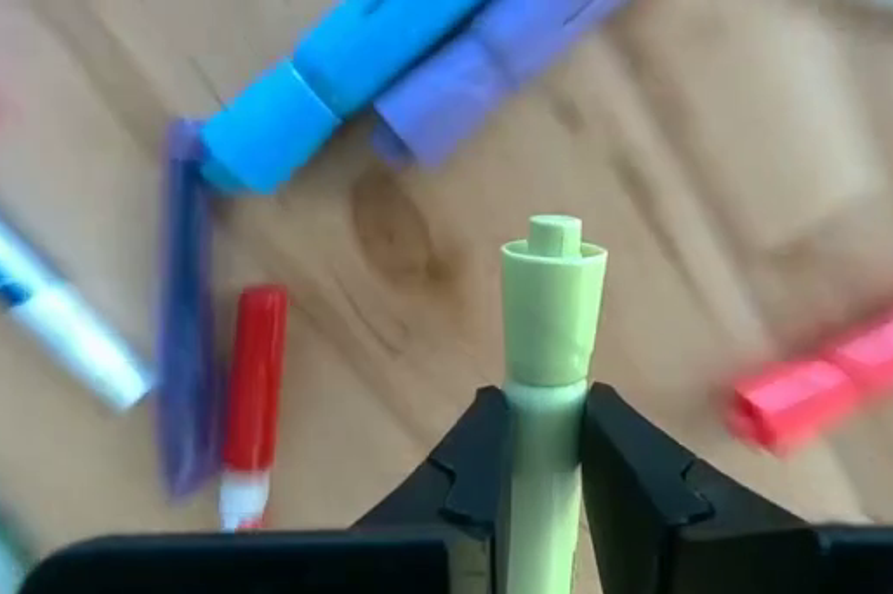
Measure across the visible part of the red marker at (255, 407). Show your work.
True size ≈ 1.1 cm
Opposite edges: (227, 405), (277, 410)
Size in pixels = √((277 − 227)² + (410 − 405)²) = 50 px
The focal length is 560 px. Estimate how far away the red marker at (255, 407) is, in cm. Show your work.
Depth = focal length × true size / size in pixels = 560 × 1.1 / 50 = 12.3 cm
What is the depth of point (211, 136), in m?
0.112
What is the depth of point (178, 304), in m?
0.126
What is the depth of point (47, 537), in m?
0.143
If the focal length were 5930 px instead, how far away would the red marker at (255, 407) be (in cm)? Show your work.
Depth = focal length × true size / size in pixels = 5930 × 1.1 / 50 = 130.5 cm
